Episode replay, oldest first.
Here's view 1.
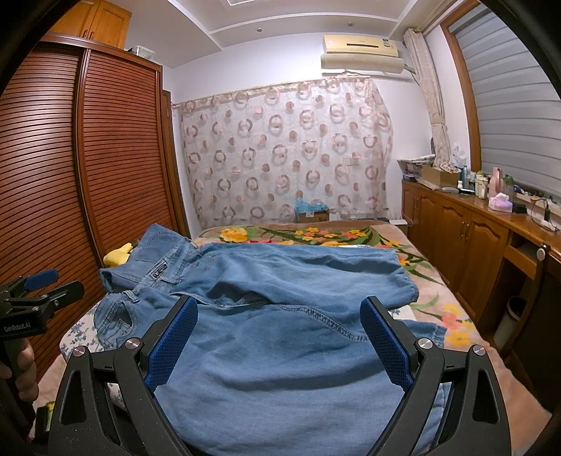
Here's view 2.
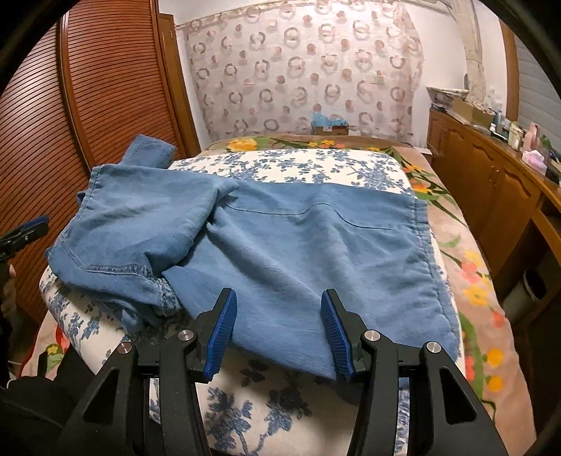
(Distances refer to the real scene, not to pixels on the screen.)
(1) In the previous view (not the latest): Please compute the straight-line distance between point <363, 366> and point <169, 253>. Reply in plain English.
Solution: The distance separating point <363, 366> and point <169, 253> is roughly 0.53 m.
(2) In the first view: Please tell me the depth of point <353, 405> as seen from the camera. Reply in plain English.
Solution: The depth at point <353, 405> is 0.16 m.
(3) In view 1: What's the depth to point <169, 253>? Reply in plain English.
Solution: The range from the camera to point <169, 253> is 0.54 m.
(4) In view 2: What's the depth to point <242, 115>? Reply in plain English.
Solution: Relative to the camera, point <242, 115> sits at a depth of 2.16 m.
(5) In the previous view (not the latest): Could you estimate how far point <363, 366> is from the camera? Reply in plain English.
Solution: Judging by eye, point <363, 366> is 0.20 m from the camera.
